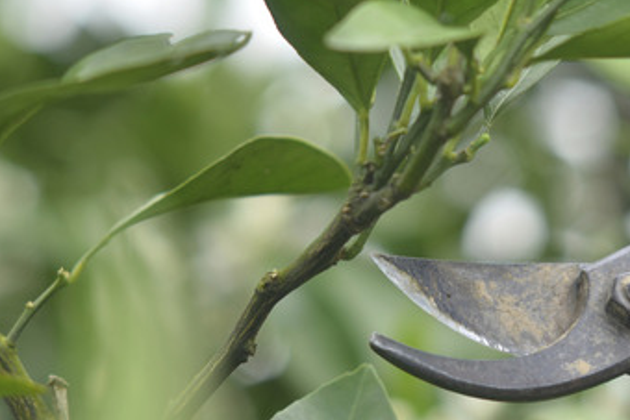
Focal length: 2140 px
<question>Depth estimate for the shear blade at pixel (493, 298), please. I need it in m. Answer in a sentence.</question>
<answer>I'd say 0.563 m.</answer>
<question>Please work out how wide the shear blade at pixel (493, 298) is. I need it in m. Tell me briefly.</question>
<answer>Somewhere near 0.021 m.</answer>
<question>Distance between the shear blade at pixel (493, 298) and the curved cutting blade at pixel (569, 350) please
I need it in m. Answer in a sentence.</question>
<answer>I'd say 0.026 m.</answer>
